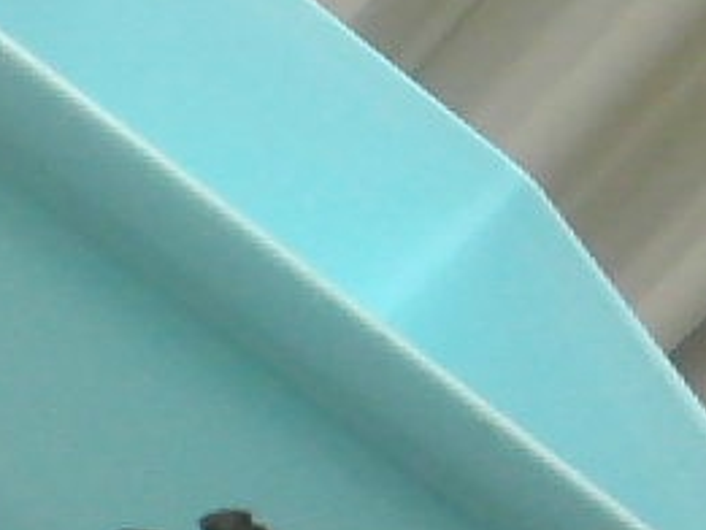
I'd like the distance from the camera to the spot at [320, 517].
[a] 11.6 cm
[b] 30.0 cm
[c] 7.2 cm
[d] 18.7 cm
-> d
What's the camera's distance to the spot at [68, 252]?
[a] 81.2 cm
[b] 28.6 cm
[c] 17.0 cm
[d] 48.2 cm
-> c
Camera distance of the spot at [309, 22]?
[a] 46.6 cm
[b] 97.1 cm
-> a
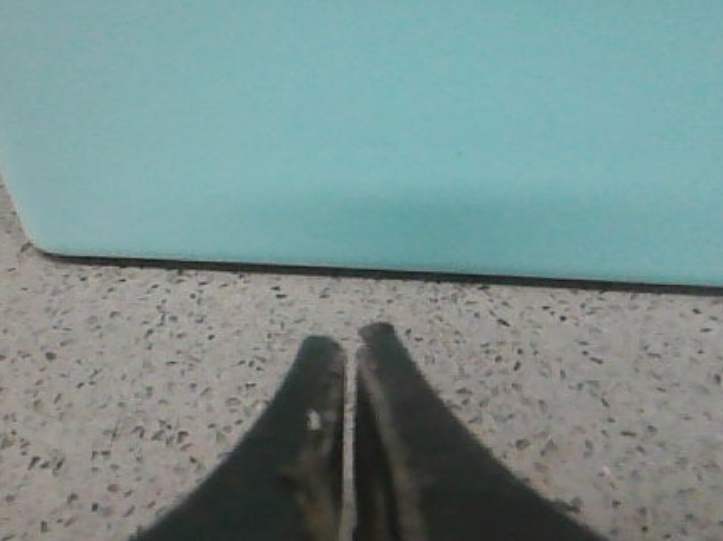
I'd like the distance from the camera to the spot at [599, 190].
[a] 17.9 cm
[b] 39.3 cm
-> a
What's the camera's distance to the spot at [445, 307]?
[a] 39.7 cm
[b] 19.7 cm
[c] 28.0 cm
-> b
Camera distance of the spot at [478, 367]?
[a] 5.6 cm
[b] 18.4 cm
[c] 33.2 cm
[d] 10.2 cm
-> b
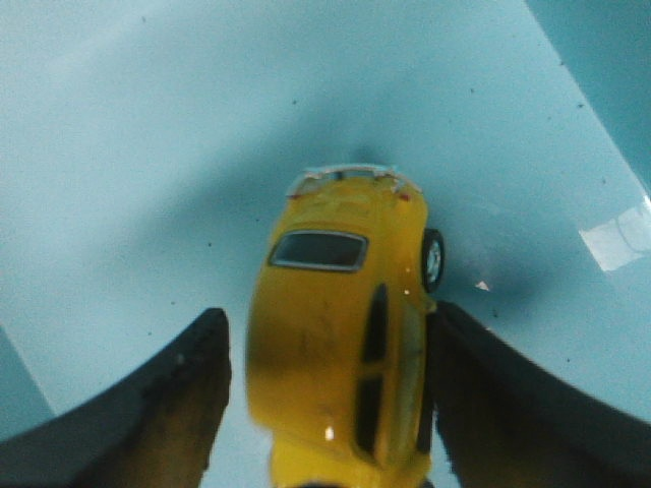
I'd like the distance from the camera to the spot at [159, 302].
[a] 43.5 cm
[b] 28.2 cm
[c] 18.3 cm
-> c
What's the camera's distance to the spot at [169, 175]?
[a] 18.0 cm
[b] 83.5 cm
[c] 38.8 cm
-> a
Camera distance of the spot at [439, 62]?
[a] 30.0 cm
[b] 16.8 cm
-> b
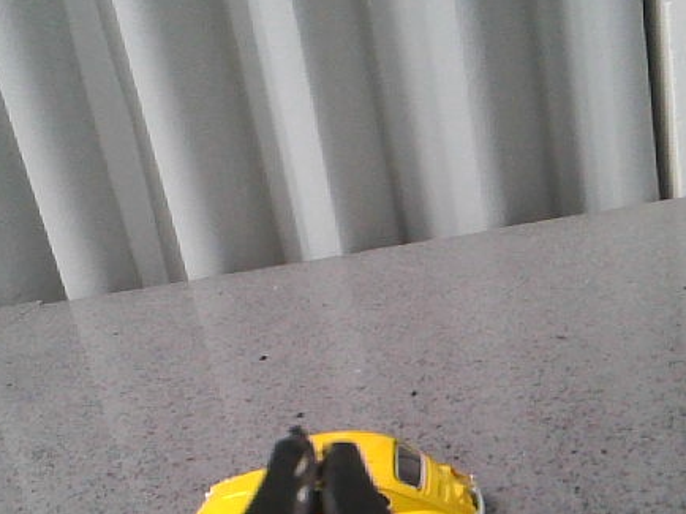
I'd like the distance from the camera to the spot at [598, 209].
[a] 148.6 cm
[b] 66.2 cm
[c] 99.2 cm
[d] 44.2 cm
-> b
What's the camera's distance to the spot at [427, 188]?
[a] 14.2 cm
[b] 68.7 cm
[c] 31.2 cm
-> b
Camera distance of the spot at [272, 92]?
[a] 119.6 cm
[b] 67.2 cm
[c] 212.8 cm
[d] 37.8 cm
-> b
